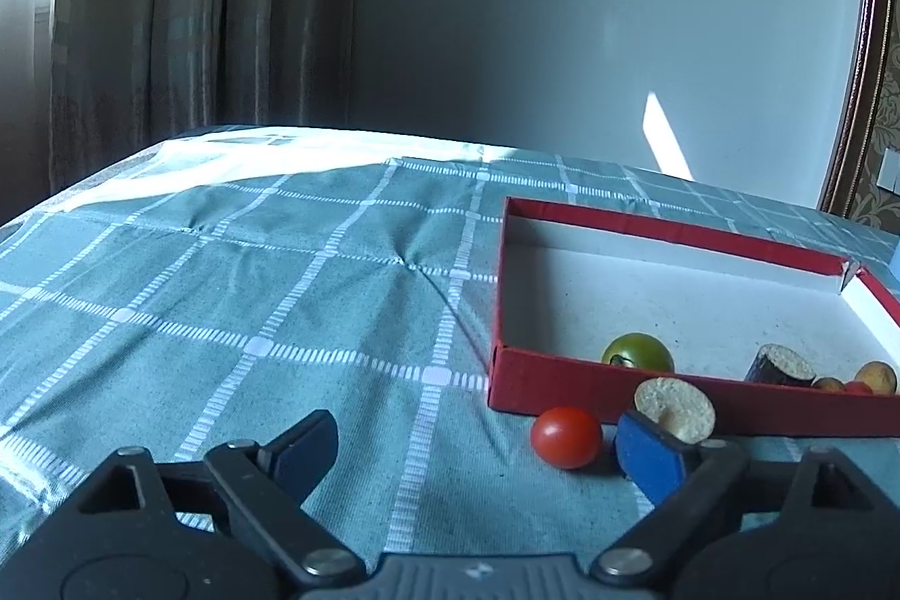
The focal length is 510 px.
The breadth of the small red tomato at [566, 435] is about 2.7 cm.
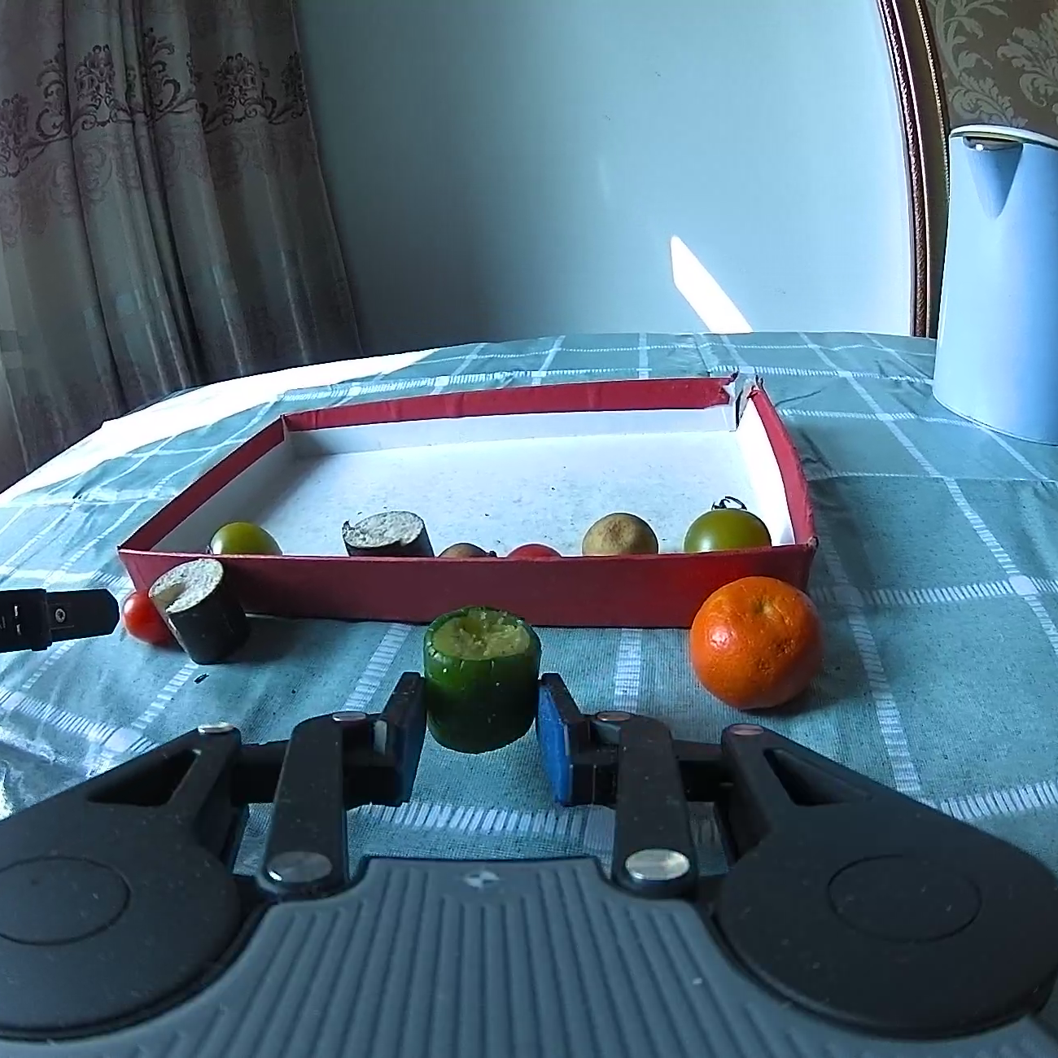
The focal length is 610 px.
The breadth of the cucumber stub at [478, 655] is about 2.5 cm.
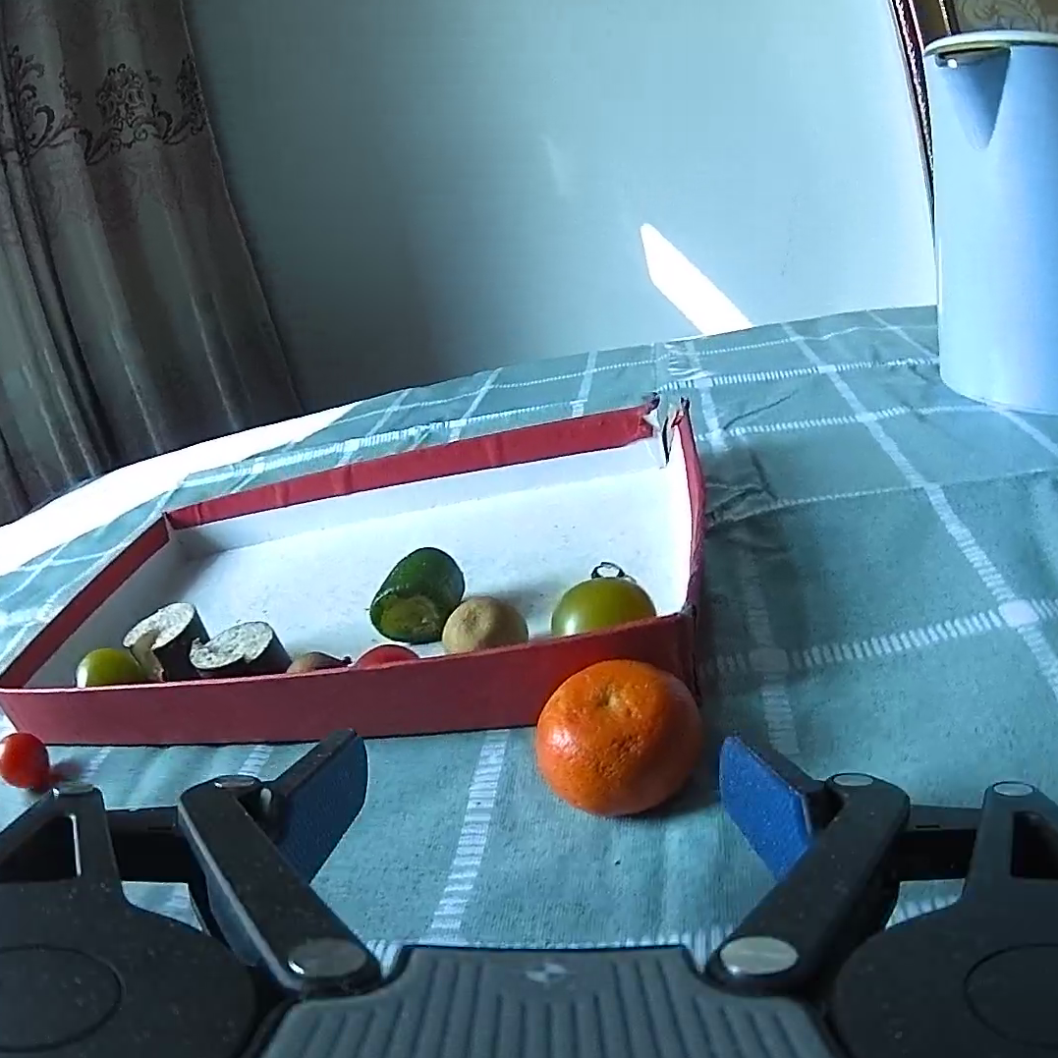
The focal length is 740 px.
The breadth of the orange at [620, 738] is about 4.1 cm.
